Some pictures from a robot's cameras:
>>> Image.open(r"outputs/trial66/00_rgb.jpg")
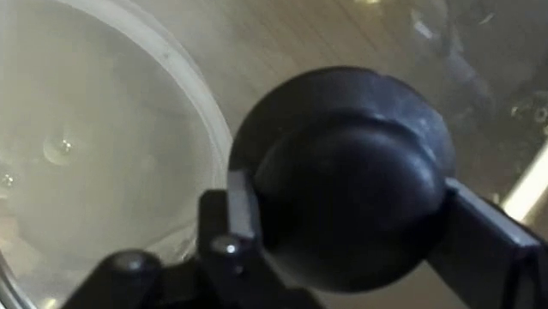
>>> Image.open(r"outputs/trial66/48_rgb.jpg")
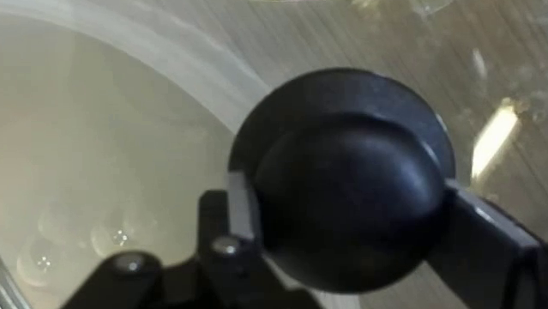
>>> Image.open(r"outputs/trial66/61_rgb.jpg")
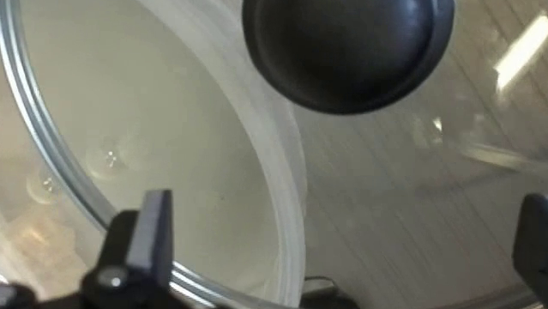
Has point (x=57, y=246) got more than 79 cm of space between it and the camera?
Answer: no
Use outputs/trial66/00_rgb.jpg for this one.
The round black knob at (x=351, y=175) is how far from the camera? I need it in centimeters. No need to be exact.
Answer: 15 cm
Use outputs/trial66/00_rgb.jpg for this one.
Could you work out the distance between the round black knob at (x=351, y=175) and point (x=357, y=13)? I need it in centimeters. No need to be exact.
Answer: 22 cm
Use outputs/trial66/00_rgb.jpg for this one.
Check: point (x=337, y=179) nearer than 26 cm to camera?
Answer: yes
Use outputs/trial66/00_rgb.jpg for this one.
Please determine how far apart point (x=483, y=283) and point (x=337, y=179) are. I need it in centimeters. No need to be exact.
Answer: 4 cm
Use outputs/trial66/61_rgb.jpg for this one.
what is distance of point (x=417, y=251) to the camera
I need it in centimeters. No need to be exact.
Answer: 30 cm
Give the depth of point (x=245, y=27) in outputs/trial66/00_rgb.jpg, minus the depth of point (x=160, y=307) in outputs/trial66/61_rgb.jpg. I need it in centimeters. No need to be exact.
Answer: 25 cm
